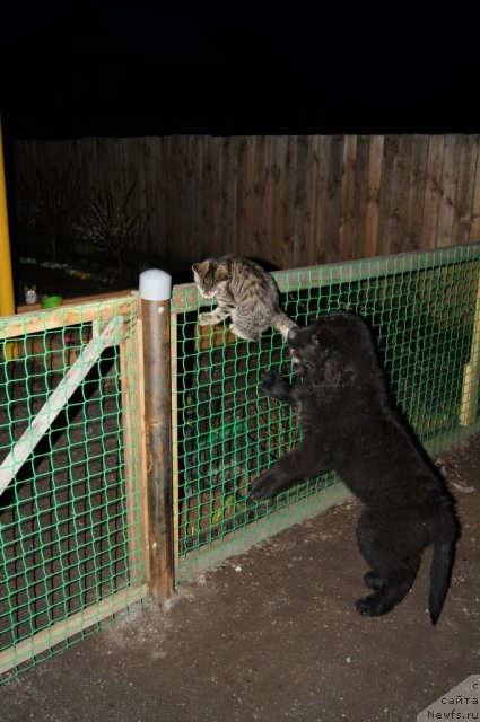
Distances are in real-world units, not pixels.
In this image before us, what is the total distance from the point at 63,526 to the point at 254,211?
6.08m

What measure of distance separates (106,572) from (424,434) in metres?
2.82

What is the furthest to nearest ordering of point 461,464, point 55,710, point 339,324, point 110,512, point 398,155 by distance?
point 398,155, point 461,464, point 110,512, point 339,324, point 55,710

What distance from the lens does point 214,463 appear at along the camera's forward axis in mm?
4539

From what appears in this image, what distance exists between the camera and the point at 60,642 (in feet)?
10.1

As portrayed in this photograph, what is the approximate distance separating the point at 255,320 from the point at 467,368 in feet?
8.37

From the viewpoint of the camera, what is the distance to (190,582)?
3545mm

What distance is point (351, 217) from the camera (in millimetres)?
7758

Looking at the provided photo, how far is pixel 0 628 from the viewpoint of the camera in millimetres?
3170

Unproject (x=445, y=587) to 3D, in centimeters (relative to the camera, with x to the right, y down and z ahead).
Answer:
(104, 115, 311)

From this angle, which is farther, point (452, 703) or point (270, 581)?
point (270, 581)

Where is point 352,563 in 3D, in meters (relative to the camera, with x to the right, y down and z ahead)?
(0.70, 1.26, 3.82)

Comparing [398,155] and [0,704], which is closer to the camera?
[0,704]

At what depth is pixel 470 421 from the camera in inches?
214

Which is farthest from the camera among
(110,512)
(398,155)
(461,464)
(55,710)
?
(398,155)

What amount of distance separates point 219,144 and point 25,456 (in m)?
7.49

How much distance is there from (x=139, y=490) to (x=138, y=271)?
309 inches

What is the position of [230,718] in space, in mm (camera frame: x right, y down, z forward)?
(-40, 1587, 2719)

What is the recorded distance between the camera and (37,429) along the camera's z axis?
9.28 feet

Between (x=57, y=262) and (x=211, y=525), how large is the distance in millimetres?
8886

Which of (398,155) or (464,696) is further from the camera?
(398,155)

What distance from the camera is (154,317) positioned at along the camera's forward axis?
9.39 ft

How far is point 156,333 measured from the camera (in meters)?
2.89
